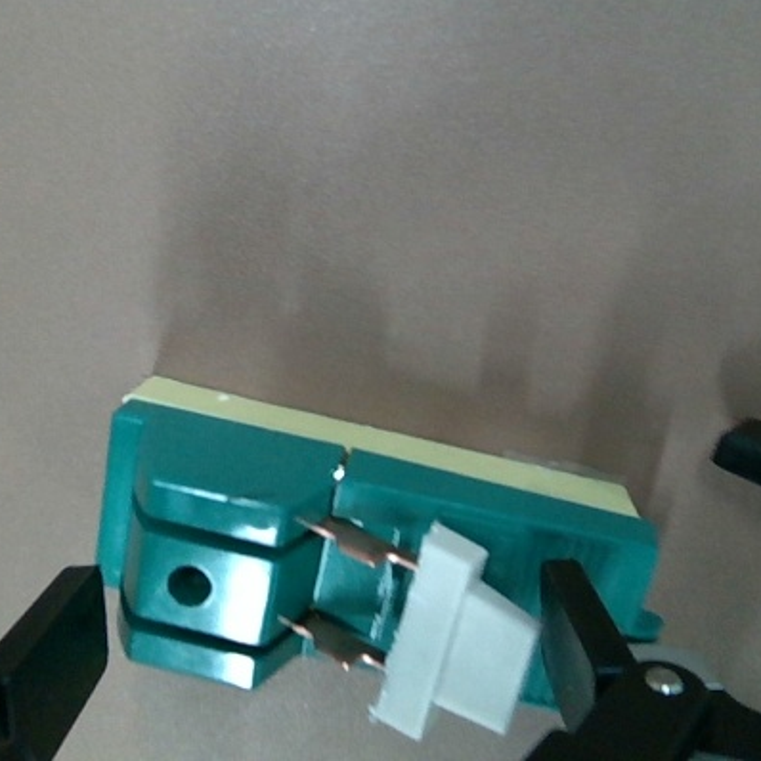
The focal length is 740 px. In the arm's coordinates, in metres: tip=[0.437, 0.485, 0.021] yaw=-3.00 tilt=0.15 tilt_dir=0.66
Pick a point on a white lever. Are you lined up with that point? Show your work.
White lever: pixel (456, 658)
Where the gripper would land: (324, 574)
Offset right in the image ≈ 0.030 m
Offset up in the image ≈ 0.002 m
Image right, in the arm's axes = (cos(yaw), sin(yaw)) = (cos(-3.00), sin(-3.00)) = (-0.990, -0.141)
Image up, in the arm's axes = (-sin(yaw), cos(yaw)) = (0.141, -0.990)
Move = offset right · image right + offset up · image up = 0.030 · (-0.990, -0.141) + 0.002 · (0.141, -0.990) = (-0.029, -0.006) m
Target = tip + move = (0.437, 0.485) + (-0.029, -0.006) = (0.408, 0.479) m
Length of the move = √((-0.029)² + (-0.006)²) = 0.030 m
Lined up (within 0.02 m)? 0.030 ≥ 0.02, so no
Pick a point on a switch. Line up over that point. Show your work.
Switch: pixel (236, 515)
Where the gripper would land: (324, 574)
Offset right in the image ≈ -0.011 m
Offset up in the image ≈ 0.026 m
Image right, in the arm's axes = (cos(yaw), sin(yaw)) = (cos(-3.00), sin(-3.00)) = (-0.990, -0.141)
Image up, in the arm's axes = (-sin(yaw), cos(yaw)) = (0.141, -0.990)
Move = offset right · image right + offset up · image up = -0.011 · (-0.990, -0.141) + 0.026 · (0.141, -0.990) = (0.015, -0.024) m
Target = tip + move = (0.437, 0.485) + (0.015, -0.024) = (0.452, 0.461) m
Length of the move = √(0.015² + (-0.024)²) = 0.028 m
Lined up before the move (within 0.02 m)? 0.028 ≥ 0.02, so no
